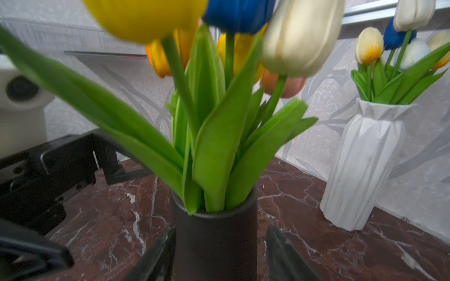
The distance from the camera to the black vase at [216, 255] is 4.3 inches.
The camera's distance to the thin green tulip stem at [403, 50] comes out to 8.6 inches.
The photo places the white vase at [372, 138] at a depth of 10.0 inches.
